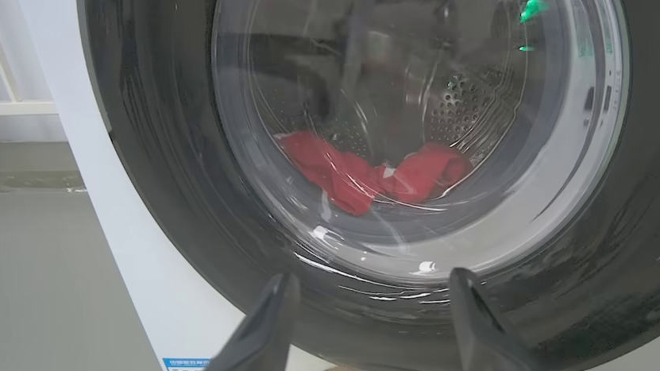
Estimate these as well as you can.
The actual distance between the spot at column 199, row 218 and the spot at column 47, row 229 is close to 83.1 centimeters.
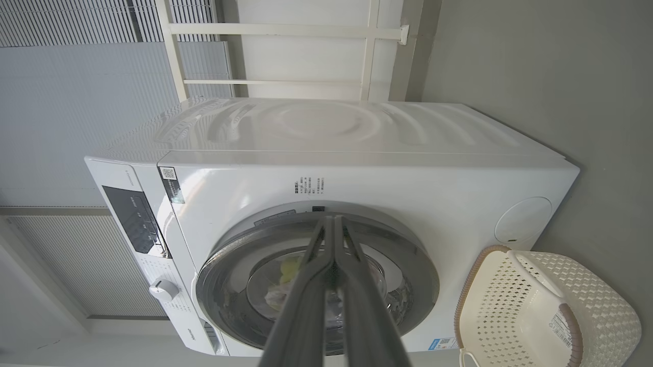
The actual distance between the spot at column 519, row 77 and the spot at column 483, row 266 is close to 38.9 centimeters.
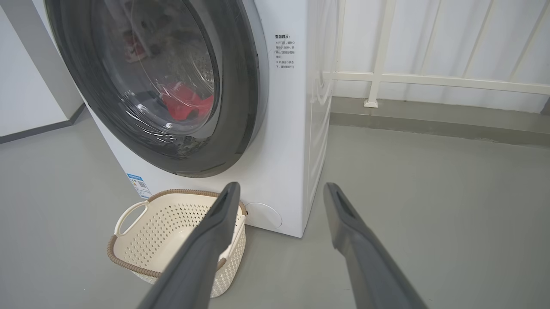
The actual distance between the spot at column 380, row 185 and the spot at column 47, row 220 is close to 108.9 centimeters.
